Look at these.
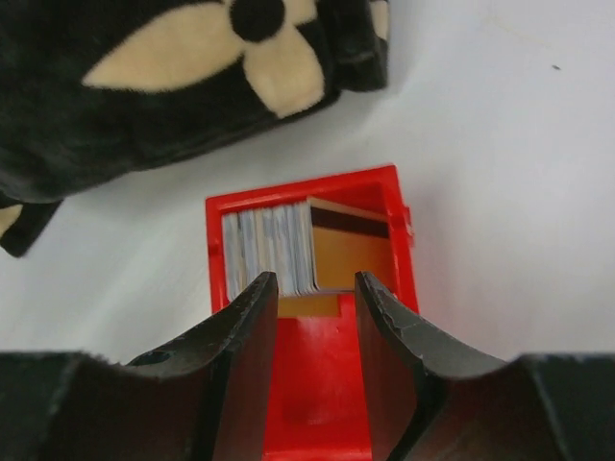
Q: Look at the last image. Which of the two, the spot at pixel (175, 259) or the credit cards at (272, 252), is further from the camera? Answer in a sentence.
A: Seen from the camera, of the spot at pixel (175, 259) and the credit cards at (272, 252) the further one is the spot at pixel (175, 259).
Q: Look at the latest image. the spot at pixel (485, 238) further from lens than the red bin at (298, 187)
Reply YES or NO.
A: YES
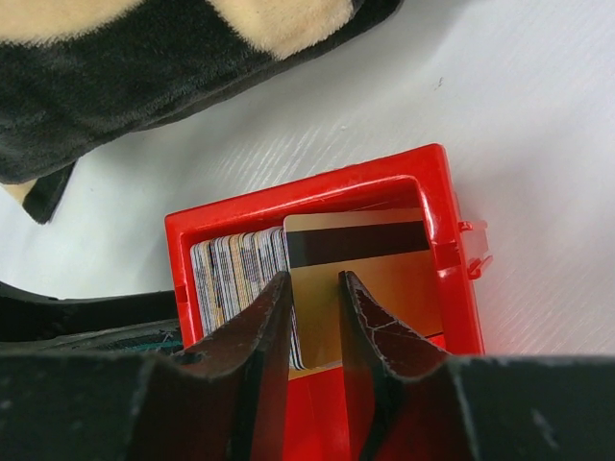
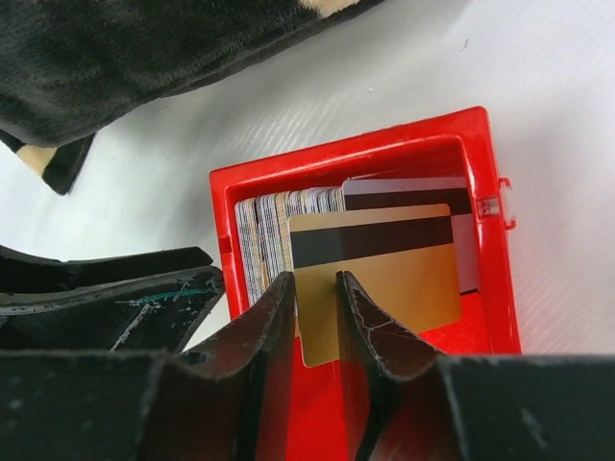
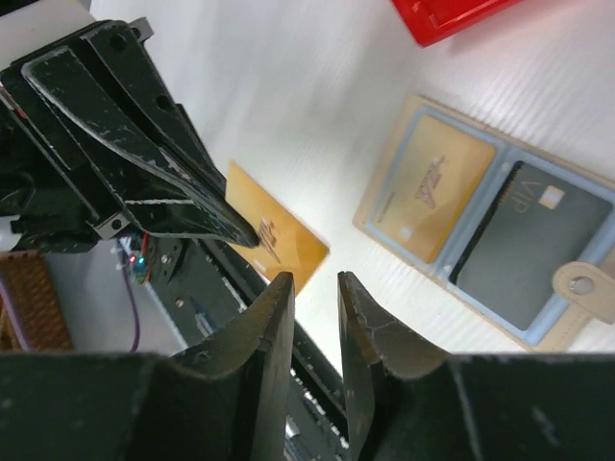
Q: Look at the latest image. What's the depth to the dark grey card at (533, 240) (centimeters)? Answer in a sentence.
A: The dark grey card at (533, 240) lies at roughly 23.0 centimeters from the camera.
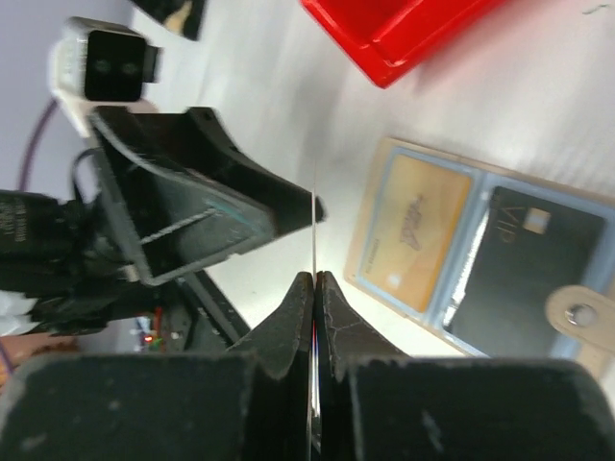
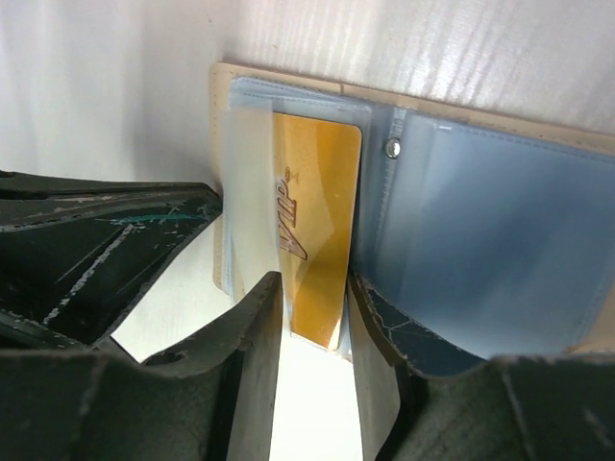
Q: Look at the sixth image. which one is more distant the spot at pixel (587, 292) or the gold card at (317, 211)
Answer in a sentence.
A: In terms of distance to the camera, between the spot at pixel (587, 292) and the gold card at (317, 211) the larger belongs to the gold card at (317, 211).
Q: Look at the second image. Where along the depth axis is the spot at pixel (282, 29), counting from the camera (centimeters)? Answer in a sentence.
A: The estimated depth of the spot at pixel (282, 29) from the camera is 15.4 centimeters.
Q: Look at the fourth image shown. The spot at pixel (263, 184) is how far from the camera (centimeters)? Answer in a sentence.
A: The camera is separated from the spot at pixel (263, 184) by 38.6 centimeters.
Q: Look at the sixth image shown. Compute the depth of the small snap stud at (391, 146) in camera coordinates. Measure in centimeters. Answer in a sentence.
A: The small snap stud at (391, 146) is at a depth of 12.6 centimeters.
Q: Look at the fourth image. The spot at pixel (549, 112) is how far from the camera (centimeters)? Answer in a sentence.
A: From the look of it, the spot at pixel (549, 112) is 22.6 centimeters from the camera.
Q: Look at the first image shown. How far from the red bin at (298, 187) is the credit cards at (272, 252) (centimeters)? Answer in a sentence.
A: distance from the credit cards at (272, 252) to the red bin at (298, 187) is roughly 4.1 centimeters
